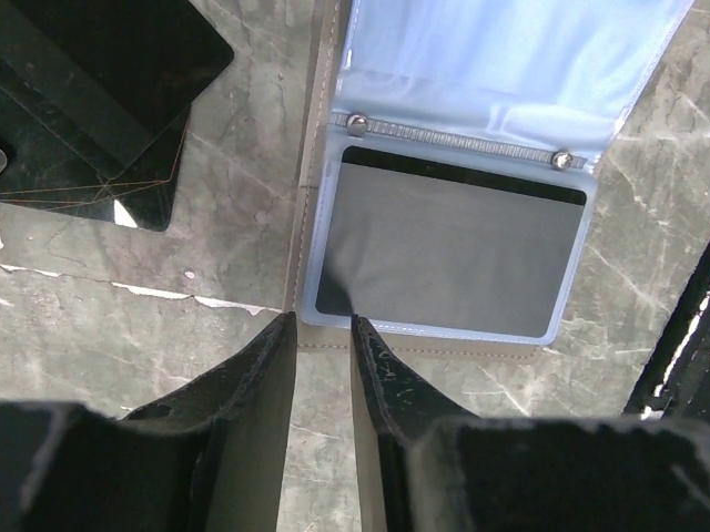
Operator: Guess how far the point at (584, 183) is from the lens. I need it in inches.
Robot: 6.5 inches
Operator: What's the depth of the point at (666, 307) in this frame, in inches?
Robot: 7.9 inches
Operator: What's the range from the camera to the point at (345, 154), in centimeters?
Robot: 14.4 centimeters
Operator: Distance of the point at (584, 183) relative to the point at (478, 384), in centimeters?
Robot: 8.8 centimeters
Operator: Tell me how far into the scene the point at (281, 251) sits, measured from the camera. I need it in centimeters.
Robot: 16.4 centimeters
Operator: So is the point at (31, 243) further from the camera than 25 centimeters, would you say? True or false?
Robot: False
